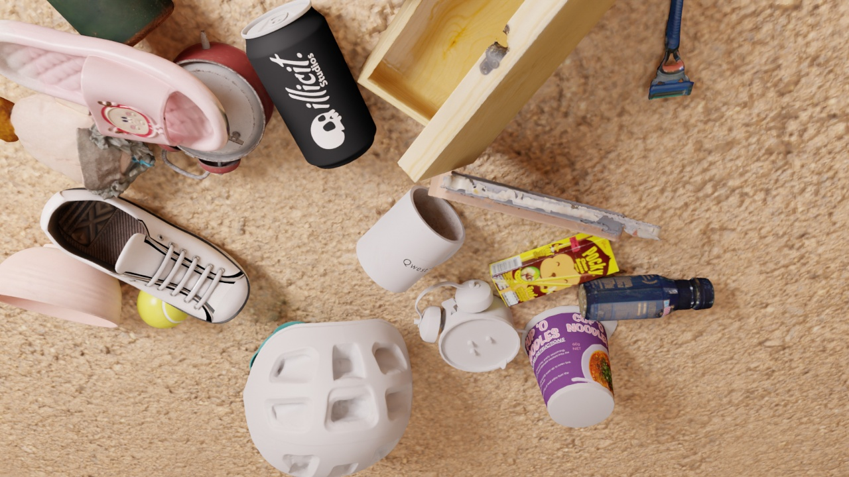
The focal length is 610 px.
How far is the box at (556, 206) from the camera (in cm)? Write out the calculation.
Endpoints: (431, 181), (659, 238)
Real size ~ 24.5 cm
Apparent size = sqrt((659 - 431)**2 + (238 - 181)**2) = 235 px
Depth = focal length * real size / apparent size = 610 * 24.5 / 235 = 63.6 cm
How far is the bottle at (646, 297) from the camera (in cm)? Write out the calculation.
Endpoints: (578, 300), (714, 293)
Real size ~ 17.2 cm
Apparent size = sqrt((714 - 578)**2 + (300 - 293)**2) = 136 px
Depth = focal length * real size / apparent size = 610 * 17.2 / 136 = 77.1 cm
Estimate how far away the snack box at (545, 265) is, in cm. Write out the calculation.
Endpoints: (495, 285), (612, 248)
Real size ~ 15.3 cm
Apparent size = sqrt((612 - 495)**2 + (285 - 248)**2) = 123 px
Depth = focal length * real size / apparent size = 610 * 15.3 / 123 = 75.9 cm
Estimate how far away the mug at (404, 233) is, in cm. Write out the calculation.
Endpoints: (371, 279), (450, 204)
Real size ~ 12.7 cm
Apparent size = sqrt((450 - 371)**2 + (279 - 204)**2) = 109 px
Depth = focal length * real size / apparent size = 610 * 12.7 / 109 = 71.1 cm
